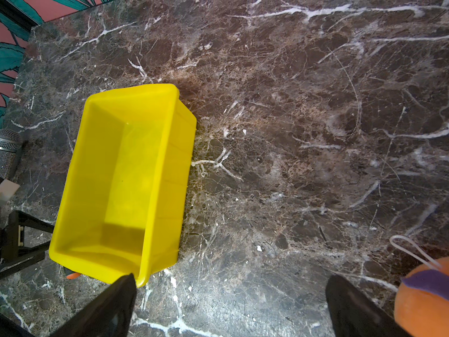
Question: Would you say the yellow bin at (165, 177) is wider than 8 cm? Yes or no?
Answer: yes

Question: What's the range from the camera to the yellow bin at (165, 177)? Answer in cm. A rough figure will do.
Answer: about 24 cm

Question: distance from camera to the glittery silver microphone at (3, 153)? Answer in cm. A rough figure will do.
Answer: about 45 cm

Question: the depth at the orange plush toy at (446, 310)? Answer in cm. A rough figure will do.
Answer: about 12 cm

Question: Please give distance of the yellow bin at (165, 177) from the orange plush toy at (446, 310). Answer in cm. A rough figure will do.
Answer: about 26 cm

